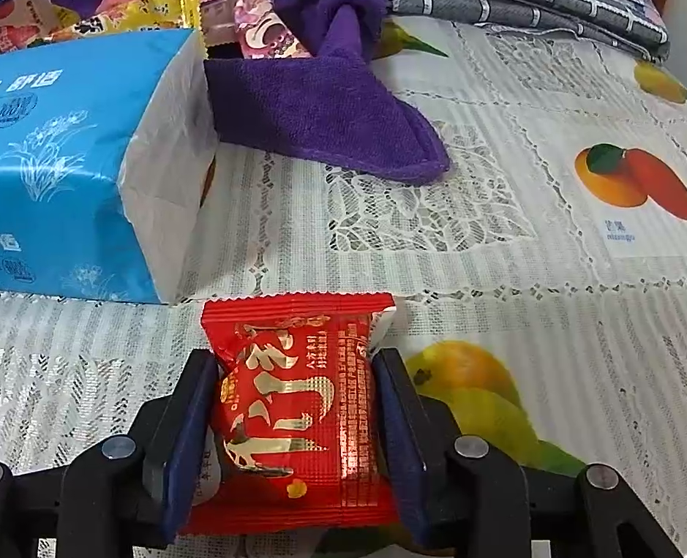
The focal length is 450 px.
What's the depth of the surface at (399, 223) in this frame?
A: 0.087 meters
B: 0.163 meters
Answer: B
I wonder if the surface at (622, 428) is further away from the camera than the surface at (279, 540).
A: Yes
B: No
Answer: A
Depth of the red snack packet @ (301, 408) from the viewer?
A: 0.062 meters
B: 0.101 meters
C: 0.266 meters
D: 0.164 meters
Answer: B
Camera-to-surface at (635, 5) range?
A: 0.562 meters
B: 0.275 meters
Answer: B
